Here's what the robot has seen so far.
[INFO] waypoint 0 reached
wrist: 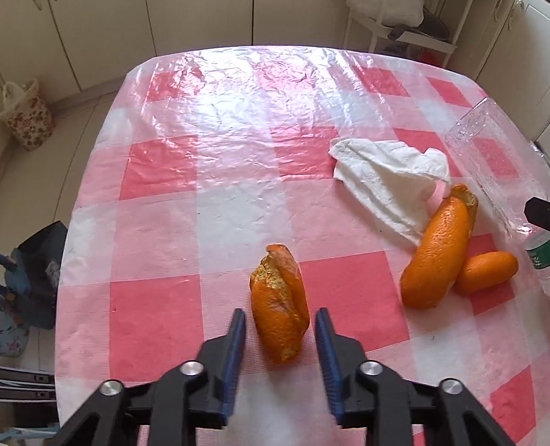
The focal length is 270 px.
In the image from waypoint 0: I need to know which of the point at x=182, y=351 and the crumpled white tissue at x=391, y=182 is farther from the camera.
Seen from the camera, of the point at x=182, y=351 and the crumpled white tissue at x=391, y=182 the further one is the crumpled white tissue at x=391, y=182.
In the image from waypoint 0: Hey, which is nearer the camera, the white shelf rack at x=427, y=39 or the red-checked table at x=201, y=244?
Of the white shelf rack at x=427, y=39 and the red-checked table at x=201, y=244, the shallower in depth is the red-checked table.
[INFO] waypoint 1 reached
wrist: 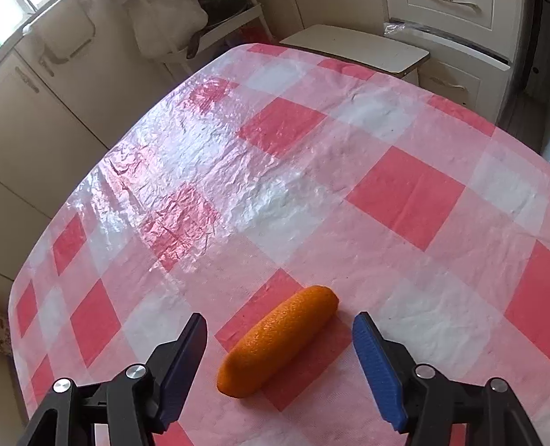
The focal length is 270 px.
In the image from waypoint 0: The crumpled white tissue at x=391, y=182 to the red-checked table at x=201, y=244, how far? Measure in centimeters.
From the crumpled white tissue at x=391, y=182 to the red-checked table at x=201, y=244 it is 13.3 cm.
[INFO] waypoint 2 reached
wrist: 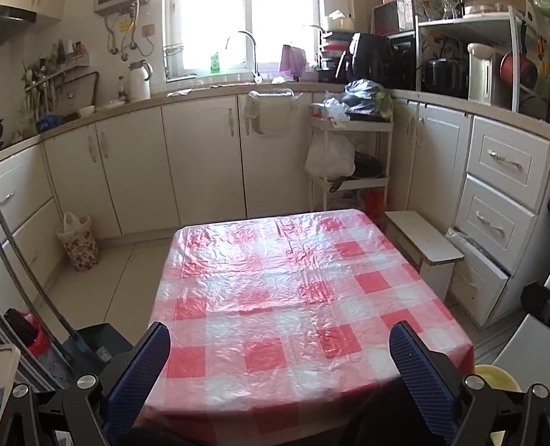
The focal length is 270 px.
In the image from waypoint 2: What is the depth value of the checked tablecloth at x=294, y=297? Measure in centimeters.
In camera coordinates, the checked tablecloth at x=294, y=297 has a depth of 45.4 cm.
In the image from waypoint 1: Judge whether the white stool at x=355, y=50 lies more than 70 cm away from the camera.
no
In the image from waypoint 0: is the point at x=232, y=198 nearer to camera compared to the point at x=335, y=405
no
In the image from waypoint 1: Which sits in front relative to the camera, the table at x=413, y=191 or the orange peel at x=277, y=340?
Between the table at x=413, y=191 and the orange peel at x=277, y=340, the one that comes first in depth is the orange peel.
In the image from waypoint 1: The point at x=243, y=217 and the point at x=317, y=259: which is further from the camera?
Of the two, the point at x=243, y=217 and the point at x=317, y=259, the farther is the point at x=243, y=217.
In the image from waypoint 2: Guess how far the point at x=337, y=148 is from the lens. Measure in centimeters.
The point at x=337, y=148 has a depth from the camera of 113.8 cm.
